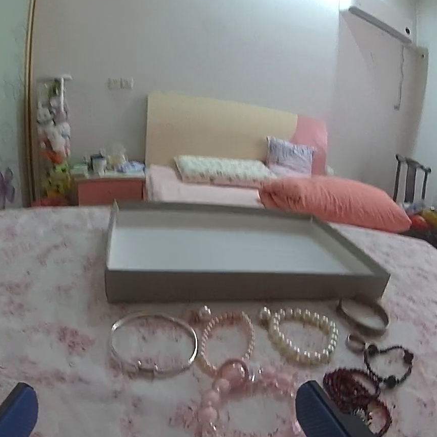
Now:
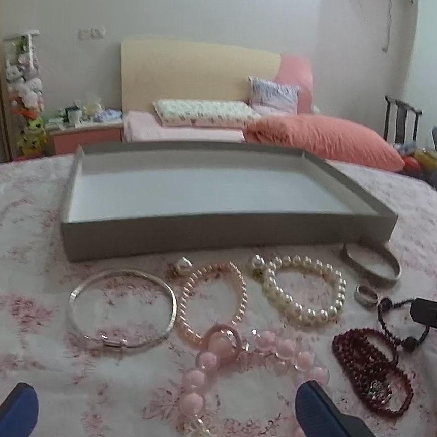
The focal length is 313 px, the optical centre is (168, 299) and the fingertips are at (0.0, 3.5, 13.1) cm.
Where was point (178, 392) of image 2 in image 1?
[197, 408]
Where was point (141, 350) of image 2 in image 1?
[168, 376]
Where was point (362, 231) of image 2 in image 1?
[357, 289]
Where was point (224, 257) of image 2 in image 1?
[237, 308]
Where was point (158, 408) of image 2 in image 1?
[181, 419]
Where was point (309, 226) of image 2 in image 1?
[311, 285]
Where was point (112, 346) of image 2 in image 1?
[145, 371]
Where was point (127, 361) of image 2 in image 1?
[157, 383]
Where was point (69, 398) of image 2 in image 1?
[109, 407]
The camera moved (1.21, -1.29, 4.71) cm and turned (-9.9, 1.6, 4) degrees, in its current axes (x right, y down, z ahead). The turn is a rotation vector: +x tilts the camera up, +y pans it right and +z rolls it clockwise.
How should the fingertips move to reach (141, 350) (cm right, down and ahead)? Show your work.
In image 1: (168, 376)
Lens distortion: small
Without the rotation = (168, 376) rotated by (9.9, -1.6, -4) degrees = (163, 321)
Parallax in y = 321 - 350 = -29 px
Pixels from centre = 321 - 299 = 22 px
Depth = (focal length × move down - pixels from centre × move ahead) / parallax = (313 × (-1.29) - 22 × 4.71) / (-29) = (-403.77 - 103.62) / (-29) = -507.39 / (-29) = 17.5 cm
Right of the camera = (x - centre x) × depth / focal length = (141 - 168) × 17.5 / 313 = -1.5 cm
Down from the camera = (y - centre y) × depth / focal length = (350 - 299) × 17.5 / 313 = 2.9 cm
From the fingertips = (right, down, depth) - fingertips = (-1.5, 2.9, 17.5) - (0.0, 3.5, 13.1) = (-1.5, -0.6, 4.4) cm
Between the fingers? no
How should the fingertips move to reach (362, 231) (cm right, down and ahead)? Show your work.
In image 1: (357, 289)
Lens distortion: too large to triangulate
Depth by eye ≈ 25.9 cm
Right of the camera ≈ 19.1 cm
Down from the camera ≈ -6.6 cm
From the fingertips = (right, down, depth) - fingertips = (19.1, -6.6, 25.9) - (0.0, 3.5, 13.1) = (19.1, -10.1, 12.8) cm
Between the fingers? no
